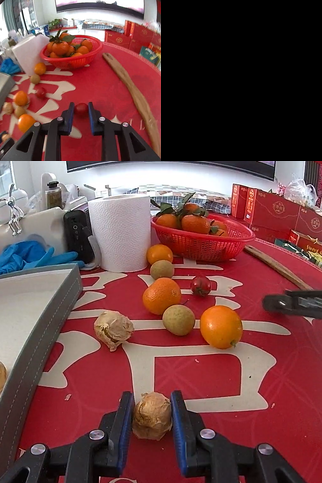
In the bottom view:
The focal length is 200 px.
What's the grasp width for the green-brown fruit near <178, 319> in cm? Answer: around 2.7 cm
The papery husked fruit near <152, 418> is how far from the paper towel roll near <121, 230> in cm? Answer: around 20.5 cm
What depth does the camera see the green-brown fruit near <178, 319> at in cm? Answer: around 15.2 cm
